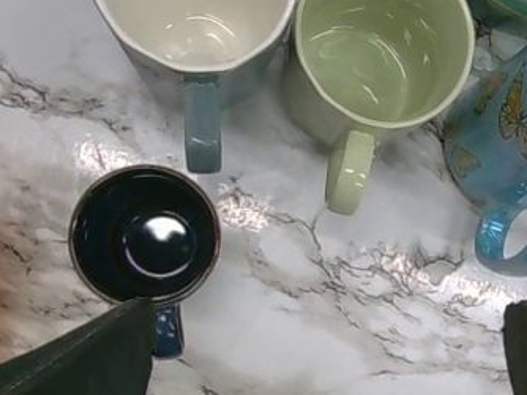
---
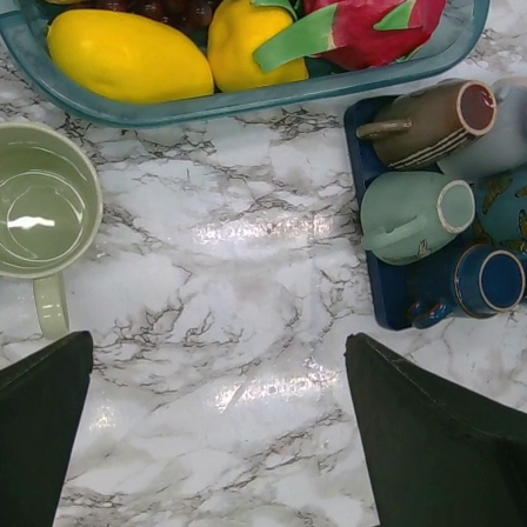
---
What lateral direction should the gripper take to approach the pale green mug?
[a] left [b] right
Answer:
b
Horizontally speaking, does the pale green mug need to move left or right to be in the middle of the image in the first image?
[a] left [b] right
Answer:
a
